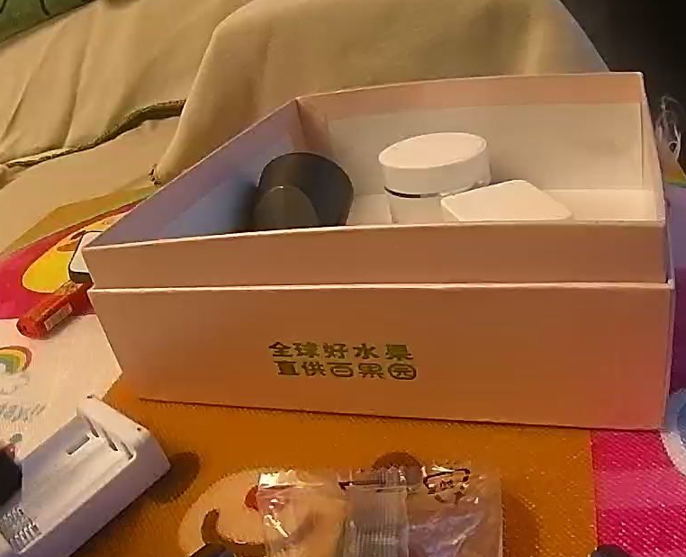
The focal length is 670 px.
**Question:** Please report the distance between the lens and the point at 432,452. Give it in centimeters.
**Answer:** Approximately 20 cm

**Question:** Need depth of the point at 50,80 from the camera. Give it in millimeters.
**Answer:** Approximately 1184 mm

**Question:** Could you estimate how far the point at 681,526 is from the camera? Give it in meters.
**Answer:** Approximately 0.15 m

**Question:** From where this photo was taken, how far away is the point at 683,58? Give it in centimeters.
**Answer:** Approximately 88 cm

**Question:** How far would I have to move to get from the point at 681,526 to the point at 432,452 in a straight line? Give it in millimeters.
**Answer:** Approximately 79 mm

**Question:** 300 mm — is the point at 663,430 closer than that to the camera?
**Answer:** Yes

